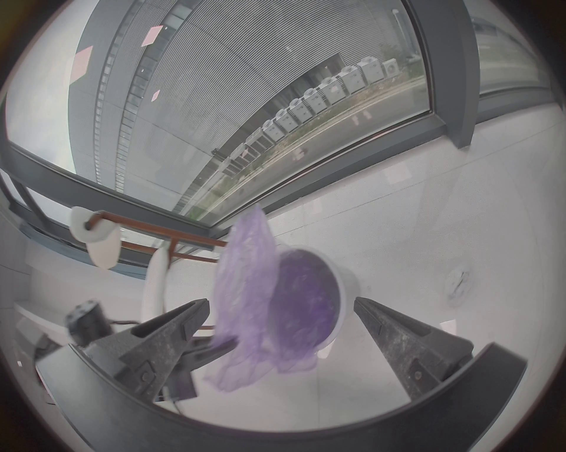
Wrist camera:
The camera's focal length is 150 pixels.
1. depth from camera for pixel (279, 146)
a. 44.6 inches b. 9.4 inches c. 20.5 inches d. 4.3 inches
c.
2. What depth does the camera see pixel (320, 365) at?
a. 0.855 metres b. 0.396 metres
b.
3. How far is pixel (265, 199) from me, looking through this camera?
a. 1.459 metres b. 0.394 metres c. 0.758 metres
c.
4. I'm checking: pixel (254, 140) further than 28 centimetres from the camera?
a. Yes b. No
a.
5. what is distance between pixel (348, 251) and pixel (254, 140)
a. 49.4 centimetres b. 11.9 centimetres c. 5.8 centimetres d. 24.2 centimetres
a.
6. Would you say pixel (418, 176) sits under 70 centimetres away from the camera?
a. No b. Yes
b.
